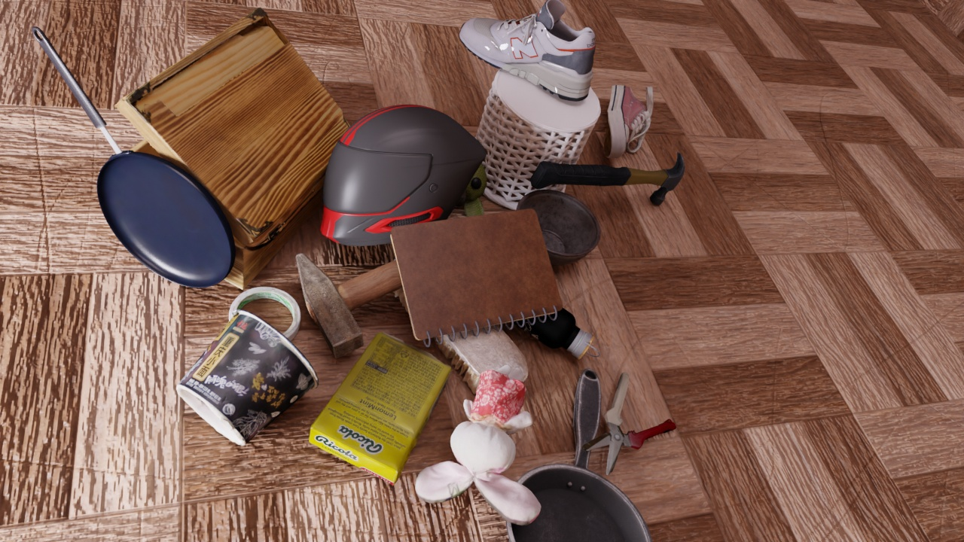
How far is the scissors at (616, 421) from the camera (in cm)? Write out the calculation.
Edge pixels: (607, 475), (662, 422)
True size across the view ≈ 10.5 cm
Size in the image = √((662 − 607)² + (475 − 422)²) = 76 px
Focal length ≈ 690 px
Depth = focal length × true size ÷ size in the image = 690 × 10.5 ÷ 76 = 95.3 cm
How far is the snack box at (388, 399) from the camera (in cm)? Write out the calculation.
Edge pixels: (409, 345), (350, 464)
True size across the view ≈ 17.1 cm
Size in the image = √((409 − 350)² + (464 − 345)²) = 133 px
Depth = focal length × true size ÷ size in the image = 690 × 17.1 ÷ 133 = 88.7 cm
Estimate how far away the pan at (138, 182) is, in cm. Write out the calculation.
Edge pixels: (34, 36), (231, 234)
True size across the view ≈ 34.4 cm
Size in the image = √((231 − 34)² + (234 − 36)²) = 279 px
Depth = focal length × true size ÷ size in the image = 690 × 34.4 ÷ 279 = 85.1 cm
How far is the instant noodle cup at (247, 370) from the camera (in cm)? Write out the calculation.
Edge pixels: (204, 421), (287, 338)
True size across the view ≈ 13.8 cm
Size in the image = √((287 − 204)² + (421 − 338)²) = 117 px
Depth = focal length × true size ÷ size in the image = 690 × 13.8 ÷ 117 = 81.4 cm
